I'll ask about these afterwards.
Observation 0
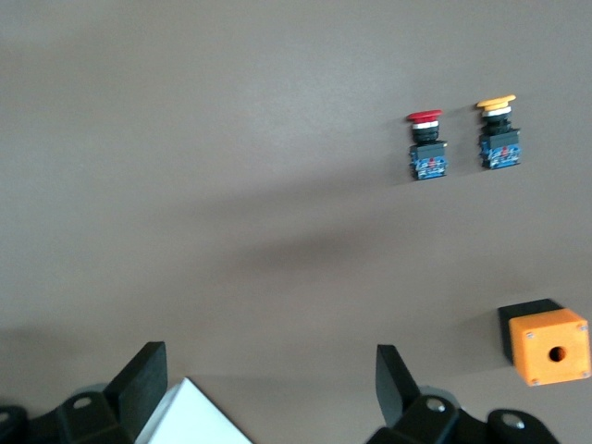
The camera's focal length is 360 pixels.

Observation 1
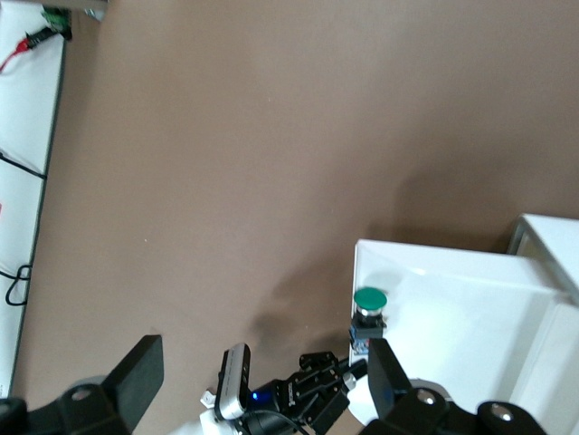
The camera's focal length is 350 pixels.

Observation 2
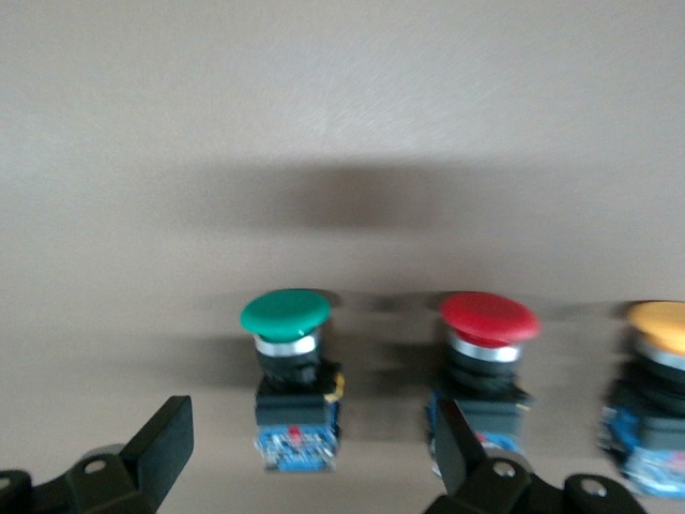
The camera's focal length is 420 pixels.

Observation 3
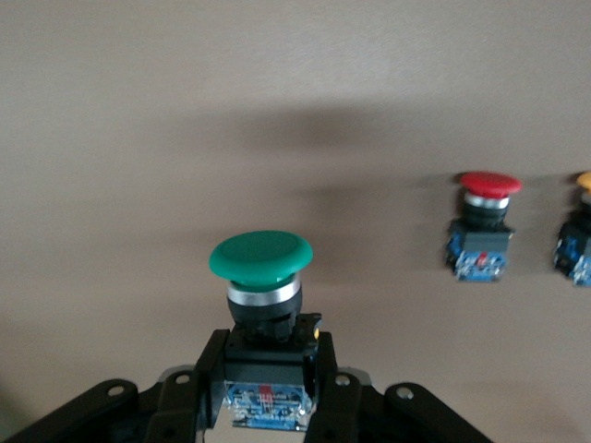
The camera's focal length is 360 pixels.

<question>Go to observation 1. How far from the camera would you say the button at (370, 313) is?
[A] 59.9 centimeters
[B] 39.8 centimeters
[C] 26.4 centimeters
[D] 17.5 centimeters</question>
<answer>[B] 39.8 centimeters</answer>
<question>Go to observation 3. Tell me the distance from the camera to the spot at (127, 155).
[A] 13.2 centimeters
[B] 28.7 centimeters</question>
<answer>[B] 28.7 centimeters</answer>
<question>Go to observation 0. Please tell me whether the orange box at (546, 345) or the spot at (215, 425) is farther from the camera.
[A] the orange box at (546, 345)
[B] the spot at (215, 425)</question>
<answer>[B] the spot at (215, 425)</answer>
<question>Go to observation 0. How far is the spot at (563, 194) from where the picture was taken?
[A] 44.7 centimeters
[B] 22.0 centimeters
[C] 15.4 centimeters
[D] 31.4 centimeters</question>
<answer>[A] 44.7 centimeters</answer>
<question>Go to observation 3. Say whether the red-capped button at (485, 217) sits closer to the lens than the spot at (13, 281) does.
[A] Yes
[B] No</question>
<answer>[A] Yes</answer>
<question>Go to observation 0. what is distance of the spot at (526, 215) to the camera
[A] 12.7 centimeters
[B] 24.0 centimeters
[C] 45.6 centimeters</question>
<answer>[C] 45.6 centimeters</answer>
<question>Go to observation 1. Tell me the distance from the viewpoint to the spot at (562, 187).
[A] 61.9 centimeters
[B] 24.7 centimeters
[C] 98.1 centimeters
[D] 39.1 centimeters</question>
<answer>[D] 39.1 centimeters</answer>
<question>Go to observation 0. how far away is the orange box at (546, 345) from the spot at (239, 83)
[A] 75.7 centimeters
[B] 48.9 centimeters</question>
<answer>[B] 48.9 centimeters</answer>
